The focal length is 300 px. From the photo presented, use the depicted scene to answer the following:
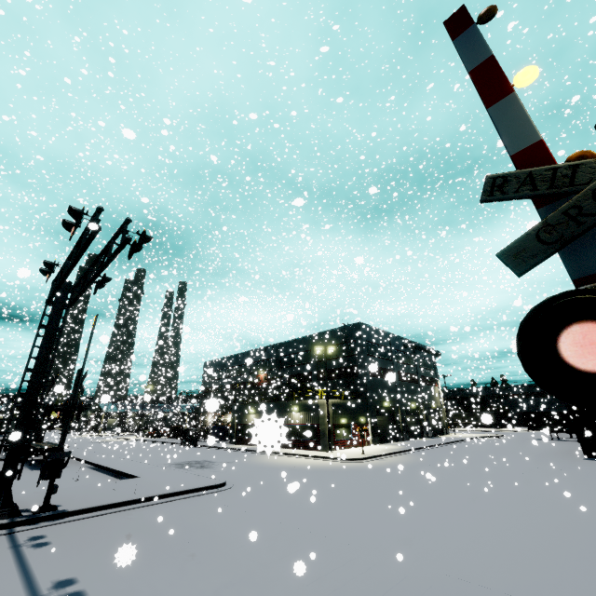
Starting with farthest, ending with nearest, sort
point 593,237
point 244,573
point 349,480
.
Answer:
point 349,480 > point 244,573 > point 593,237

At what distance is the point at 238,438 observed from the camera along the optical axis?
129 ft

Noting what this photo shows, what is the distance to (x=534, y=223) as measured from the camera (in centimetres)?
400

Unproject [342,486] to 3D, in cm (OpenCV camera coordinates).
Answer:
(231, 985, 1557)

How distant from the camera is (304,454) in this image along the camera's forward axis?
27.1 m

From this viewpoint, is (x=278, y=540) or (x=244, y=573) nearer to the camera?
(x=244, y=573)

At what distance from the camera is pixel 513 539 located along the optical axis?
28.2 feet

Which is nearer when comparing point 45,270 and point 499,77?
point 499,77

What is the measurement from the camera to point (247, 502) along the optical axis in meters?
12.9

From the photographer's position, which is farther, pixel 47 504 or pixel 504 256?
pixel 47 504

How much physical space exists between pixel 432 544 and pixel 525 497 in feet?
25.5

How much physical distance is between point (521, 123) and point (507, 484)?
749 inches

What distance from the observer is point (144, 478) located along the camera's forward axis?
56.6ft

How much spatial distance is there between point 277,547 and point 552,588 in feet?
20.8

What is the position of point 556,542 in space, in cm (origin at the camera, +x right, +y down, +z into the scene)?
(726, 687, 838)

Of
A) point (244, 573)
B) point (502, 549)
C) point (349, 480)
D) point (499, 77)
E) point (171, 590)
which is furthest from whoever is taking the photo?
point (349, 480)

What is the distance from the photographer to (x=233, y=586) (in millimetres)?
6445

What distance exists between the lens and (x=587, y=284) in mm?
2115

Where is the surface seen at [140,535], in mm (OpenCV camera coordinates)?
(-4995, 7500, 9430)

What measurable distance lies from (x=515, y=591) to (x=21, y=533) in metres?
14.1

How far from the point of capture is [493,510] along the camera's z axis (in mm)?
11227

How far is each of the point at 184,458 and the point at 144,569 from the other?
23310 millimetres

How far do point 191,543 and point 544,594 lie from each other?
8.61 metres
